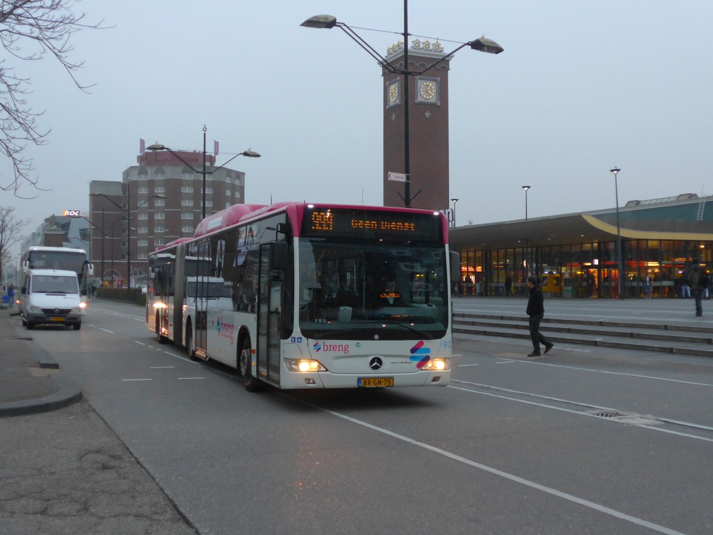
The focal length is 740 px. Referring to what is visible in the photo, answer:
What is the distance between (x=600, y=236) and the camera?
46688 millimetres

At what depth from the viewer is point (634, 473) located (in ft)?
22.1

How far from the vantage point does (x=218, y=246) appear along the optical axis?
1470cm

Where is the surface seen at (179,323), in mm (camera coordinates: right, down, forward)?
(-4527, 1438, 19078)

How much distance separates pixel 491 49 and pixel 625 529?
55.9 feet

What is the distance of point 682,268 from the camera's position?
157ft

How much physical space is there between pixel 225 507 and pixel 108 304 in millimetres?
64405

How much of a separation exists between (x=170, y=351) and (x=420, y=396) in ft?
32.5

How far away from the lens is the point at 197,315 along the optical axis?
649 inches

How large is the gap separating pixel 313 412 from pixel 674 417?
4.79m

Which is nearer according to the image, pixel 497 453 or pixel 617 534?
pixel 617 534

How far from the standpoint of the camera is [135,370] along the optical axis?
596 inches

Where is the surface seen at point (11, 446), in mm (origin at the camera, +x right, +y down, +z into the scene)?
(-3558, 1848, 7684)

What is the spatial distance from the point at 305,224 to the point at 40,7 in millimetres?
5215

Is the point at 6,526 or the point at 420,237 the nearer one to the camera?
the point at 6,526

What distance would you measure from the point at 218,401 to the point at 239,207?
16.9 feet

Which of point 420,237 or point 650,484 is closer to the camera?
point 650,484

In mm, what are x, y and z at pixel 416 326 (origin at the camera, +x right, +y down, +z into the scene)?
(842, 825, 10398)

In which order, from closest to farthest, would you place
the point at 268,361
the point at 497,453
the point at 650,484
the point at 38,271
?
1. the point at 650,484
2. the point at 497,453
3. the point at 268,361
4. the point at 38,271

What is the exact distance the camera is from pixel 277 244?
10062mm

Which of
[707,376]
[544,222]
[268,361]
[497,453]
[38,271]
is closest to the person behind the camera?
[497,453]

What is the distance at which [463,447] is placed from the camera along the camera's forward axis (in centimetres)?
782

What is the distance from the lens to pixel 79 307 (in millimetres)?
28578
